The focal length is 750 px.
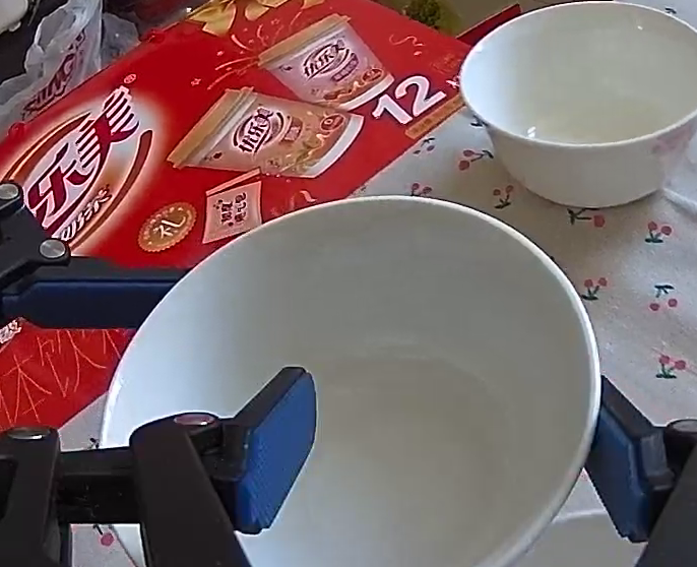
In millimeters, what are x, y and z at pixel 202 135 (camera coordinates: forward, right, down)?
(510, -102, -100)

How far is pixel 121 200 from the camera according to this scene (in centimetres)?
49.6

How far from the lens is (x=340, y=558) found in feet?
0.490

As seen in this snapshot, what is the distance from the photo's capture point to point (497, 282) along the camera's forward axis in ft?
0.503

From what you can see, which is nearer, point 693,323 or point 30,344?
point 693,323

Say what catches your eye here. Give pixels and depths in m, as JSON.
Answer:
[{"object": "red carton", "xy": [227, 147], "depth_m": 0.491}]

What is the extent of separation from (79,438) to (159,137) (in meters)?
0.265

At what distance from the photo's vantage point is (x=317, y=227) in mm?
169

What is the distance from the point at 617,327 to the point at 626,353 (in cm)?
1.2

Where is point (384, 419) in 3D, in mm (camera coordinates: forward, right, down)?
(167, 8, 30)

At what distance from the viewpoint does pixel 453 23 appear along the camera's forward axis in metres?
1.363

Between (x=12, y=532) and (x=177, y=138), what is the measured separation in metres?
0.475

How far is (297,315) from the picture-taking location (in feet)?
0.570

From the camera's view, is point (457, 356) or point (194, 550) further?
point (457, 356)

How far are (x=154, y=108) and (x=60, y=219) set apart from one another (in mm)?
116

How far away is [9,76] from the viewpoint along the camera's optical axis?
109.3 centimetres

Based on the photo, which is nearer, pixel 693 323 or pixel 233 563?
pixel 233 563

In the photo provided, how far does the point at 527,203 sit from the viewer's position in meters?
0.335
